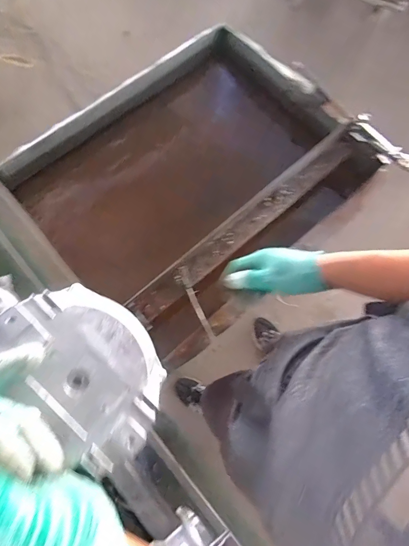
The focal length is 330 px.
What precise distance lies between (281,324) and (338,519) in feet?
4.140

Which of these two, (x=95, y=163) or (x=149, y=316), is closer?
(x=149, y=316)

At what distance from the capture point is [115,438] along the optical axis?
0.200 metres

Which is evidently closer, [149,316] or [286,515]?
[286,515]

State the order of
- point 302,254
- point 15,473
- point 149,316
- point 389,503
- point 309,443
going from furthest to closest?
1. point 149,316
2. point 302,254
3. point 309,443
4. point 389,503
5. point 15,473

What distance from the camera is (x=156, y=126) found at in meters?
0.911

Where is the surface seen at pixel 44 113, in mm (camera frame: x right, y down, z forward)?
(-824, -816, 1632)

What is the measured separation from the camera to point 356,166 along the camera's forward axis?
82.5cm

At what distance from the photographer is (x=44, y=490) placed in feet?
0.446

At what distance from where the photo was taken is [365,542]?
197mm

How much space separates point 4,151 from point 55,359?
1847 mm

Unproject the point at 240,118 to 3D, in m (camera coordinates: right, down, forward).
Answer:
(0.095, -0.430, 0.945)

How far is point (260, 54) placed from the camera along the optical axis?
2.858ft

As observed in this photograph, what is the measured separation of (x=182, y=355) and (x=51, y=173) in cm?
53.9

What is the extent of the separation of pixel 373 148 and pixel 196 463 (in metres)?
1.237

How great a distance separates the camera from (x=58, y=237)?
2.612 ft

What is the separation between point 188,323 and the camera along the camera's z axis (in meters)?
0.854

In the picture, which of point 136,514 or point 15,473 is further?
point 136,514

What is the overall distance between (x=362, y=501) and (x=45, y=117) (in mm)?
1942

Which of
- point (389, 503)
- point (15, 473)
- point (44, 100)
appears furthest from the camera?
point (44, 100)

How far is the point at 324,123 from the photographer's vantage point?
0.884 m

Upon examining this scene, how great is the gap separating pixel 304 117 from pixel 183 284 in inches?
22.77

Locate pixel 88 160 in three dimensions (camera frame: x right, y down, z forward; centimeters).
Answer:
(-30.0, -28.7, 82.1)
